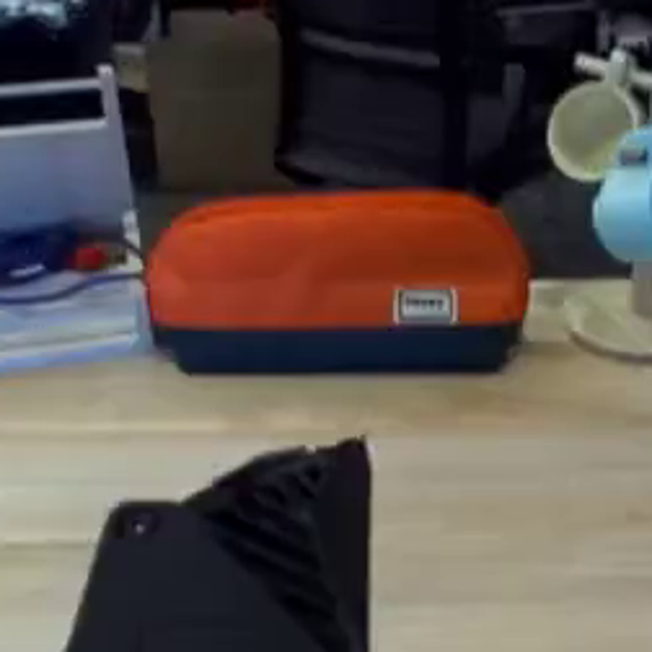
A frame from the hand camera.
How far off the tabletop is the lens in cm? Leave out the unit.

31.0

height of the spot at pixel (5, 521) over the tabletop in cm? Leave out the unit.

0.0

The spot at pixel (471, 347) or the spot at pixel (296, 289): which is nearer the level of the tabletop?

spot at pixel (471, 347)

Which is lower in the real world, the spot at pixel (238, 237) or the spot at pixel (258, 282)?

spot at pixel (258, 282)

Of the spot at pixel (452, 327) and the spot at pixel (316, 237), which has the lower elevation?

spot at pixel (452, 327)

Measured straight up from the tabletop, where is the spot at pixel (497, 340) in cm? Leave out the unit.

2.0

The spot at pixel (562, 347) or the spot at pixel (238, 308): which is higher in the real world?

spot at pixel (238, 308)

